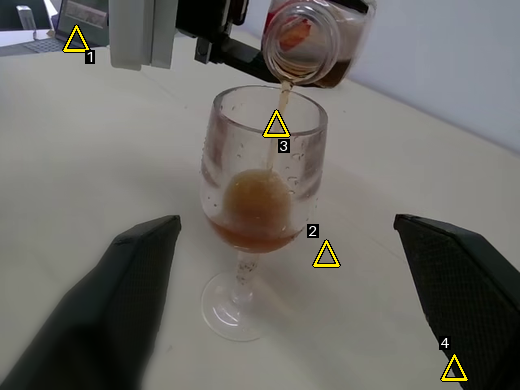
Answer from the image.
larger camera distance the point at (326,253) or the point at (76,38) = The point at (76,38)
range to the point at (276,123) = 0.184 meters
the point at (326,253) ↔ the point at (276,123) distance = 0.183 meters
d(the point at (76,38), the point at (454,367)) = 1.188 meters
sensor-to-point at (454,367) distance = 0.074 meters
